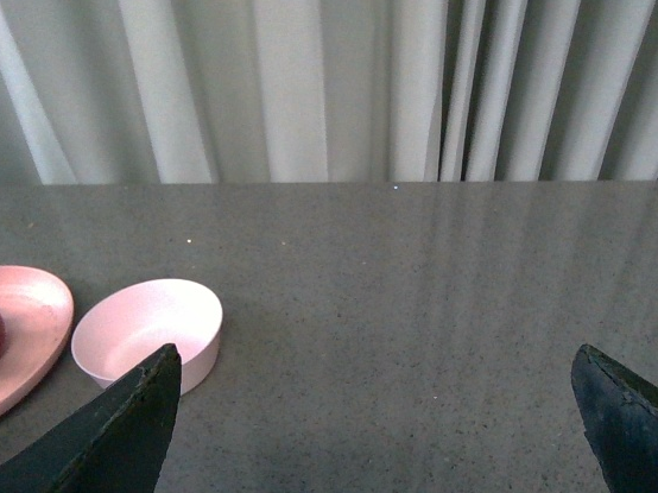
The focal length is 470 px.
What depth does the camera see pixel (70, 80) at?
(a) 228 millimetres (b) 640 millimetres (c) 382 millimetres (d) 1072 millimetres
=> b
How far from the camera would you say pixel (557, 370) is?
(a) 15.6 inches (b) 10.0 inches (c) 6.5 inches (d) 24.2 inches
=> a
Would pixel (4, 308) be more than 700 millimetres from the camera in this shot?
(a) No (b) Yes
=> a
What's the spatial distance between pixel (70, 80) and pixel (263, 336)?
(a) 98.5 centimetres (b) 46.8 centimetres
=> b
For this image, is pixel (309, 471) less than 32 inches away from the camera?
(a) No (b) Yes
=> b
